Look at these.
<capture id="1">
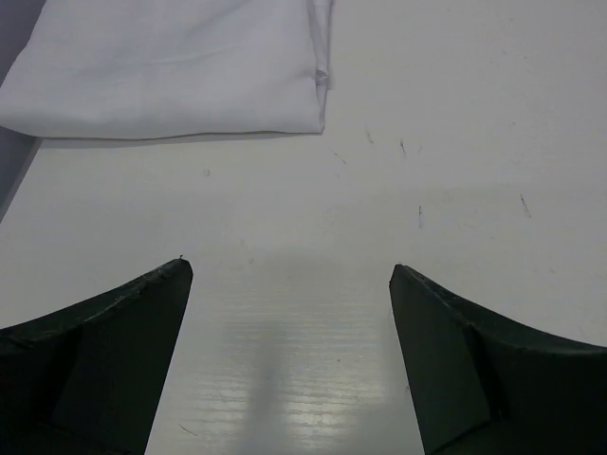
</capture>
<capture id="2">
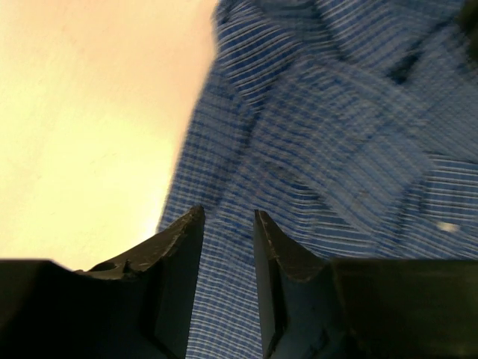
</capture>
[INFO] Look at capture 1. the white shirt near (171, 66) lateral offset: left: 98 mm
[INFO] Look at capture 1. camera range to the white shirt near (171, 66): 287 mm
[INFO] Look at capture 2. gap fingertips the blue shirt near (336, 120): 123 mm
